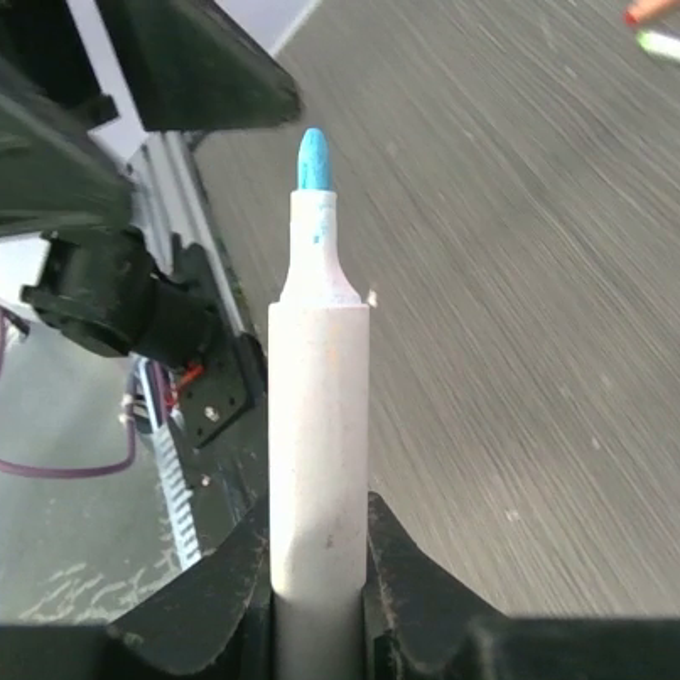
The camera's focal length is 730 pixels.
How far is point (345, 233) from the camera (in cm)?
54.8
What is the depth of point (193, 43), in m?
0.227
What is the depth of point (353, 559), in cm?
9.4
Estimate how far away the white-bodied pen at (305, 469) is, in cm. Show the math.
Real span ≈ 1.2 cm
Edge pixels: (270, 469), (366, 469)
Apparent span = 366 - 270 = 96 px
Distance = focal length * real span / apparent span = 730 * 1.2 / 96 = 9.1 cm
